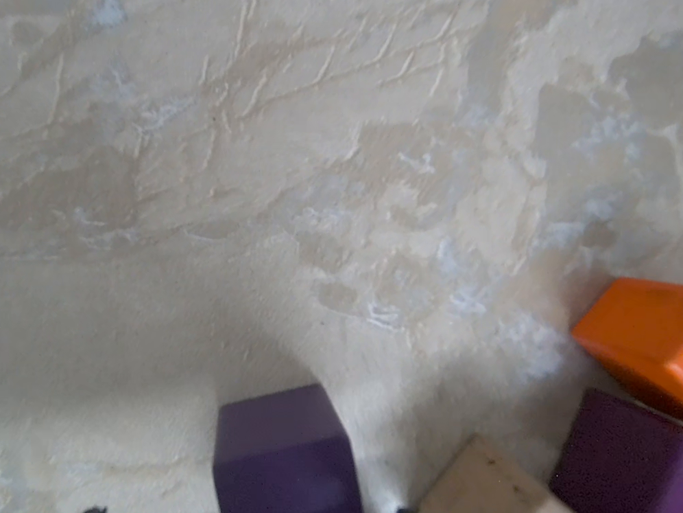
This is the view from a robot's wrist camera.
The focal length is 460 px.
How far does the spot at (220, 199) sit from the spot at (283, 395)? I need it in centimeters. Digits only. 5.0
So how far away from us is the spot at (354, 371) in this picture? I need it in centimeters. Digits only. 12.3
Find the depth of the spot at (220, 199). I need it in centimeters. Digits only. 11.2
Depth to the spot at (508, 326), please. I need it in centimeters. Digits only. 13.1
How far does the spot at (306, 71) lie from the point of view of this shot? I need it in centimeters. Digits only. 11.5
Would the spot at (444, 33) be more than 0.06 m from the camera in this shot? yes
